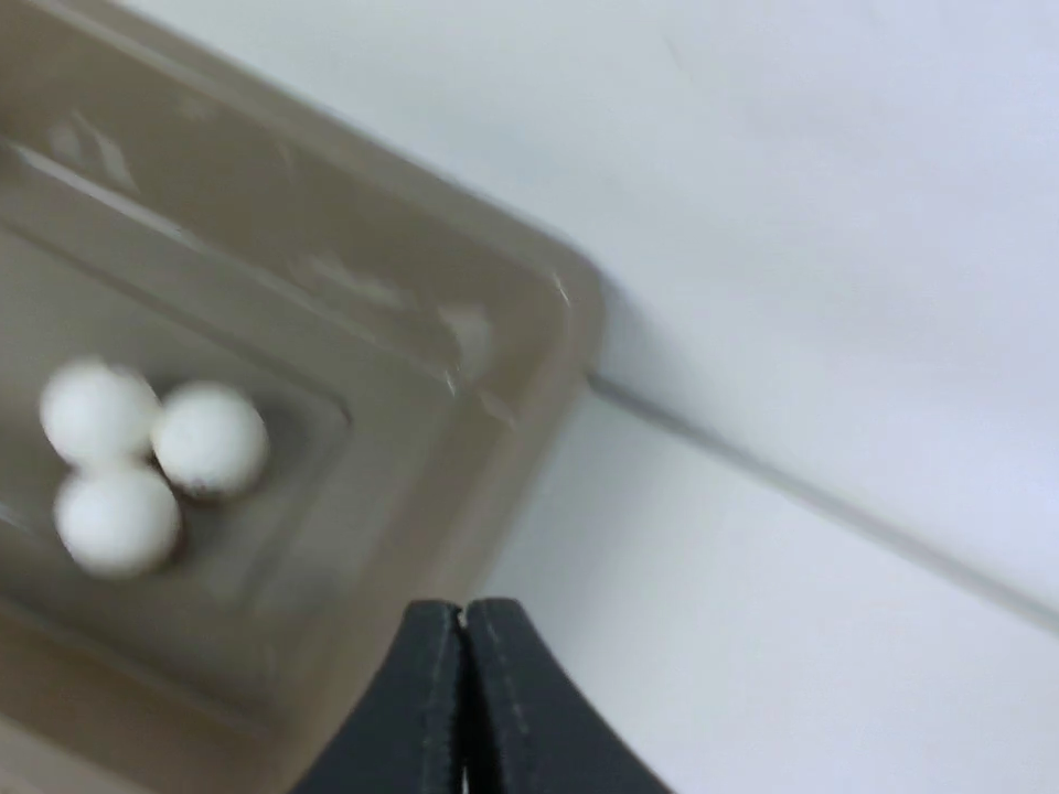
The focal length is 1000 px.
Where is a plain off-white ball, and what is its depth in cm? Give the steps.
Pixel: (114, 511)
Edges: (57, 530), (178, 514)
Apparent size = sqrt((178 - 57)^2 + (530 - 514)^2) = 122 px
Physical size: about 4.0 cm
Depth = focal length * physical size / apparent size = 1000 * 4.0 / 122 = 32.8 cm
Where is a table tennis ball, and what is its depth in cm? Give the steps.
Pixel: (212, 433)
Edges: (158, 418), (263, 464)
Apparent size = sqrt((263 - 158)^2 + (464 - 418)^2) = 115 px
Physical size: about 4.0 cm
Depth = focal length * physical size / apparent size = 1000 * 4.0 / 115 = 34.8 cm
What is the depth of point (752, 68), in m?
0.235
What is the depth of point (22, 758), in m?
0.261
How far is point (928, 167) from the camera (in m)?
0.238
